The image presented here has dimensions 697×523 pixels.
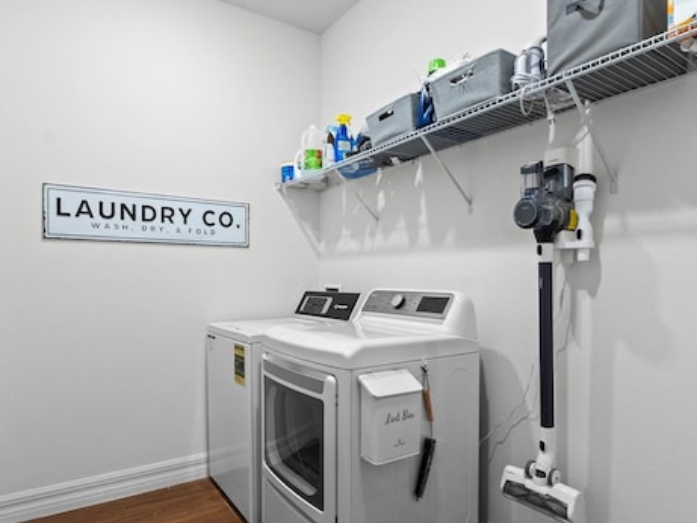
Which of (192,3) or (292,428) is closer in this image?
(292,428)

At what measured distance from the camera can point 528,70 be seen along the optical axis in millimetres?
1543

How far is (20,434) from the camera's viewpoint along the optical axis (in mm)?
2163

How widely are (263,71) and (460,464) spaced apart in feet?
8.34

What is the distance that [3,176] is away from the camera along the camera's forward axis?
2164mm

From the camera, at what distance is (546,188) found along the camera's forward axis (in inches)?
62.1

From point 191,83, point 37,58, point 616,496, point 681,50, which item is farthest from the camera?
point 191,83

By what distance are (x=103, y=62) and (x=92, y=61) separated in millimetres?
50

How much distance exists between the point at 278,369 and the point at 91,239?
1316 millimetres

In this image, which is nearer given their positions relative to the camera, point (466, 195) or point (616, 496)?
point (616, 496)

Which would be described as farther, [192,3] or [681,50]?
[192,3]

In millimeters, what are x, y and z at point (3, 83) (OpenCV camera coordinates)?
(-1637, -841, 2177)

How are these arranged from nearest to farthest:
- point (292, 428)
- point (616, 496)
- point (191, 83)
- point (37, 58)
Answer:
1. point (616, 496)
2. point (292, 428)
3. point (37, 58)
4. point (191, 83)

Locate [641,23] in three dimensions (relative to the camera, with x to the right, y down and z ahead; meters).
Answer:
(0.77, -0.62, 1.23)

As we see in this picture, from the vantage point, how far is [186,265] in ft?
8.66

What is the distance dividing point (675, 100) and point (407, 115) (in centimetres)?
95

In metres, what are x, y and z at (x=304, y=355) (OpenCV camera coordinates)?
(-0.16, 0.34, 1.64)

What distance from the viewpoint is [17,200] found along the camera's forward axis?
2.19 meters

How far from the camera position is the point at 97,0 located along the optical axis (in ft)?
7.98

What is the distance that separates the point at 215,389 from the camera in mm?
2504

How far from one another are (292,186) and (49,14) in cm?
153

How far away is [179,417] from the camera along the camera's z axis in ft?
8.48

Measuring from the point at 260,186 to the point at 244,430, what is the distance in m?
1.51
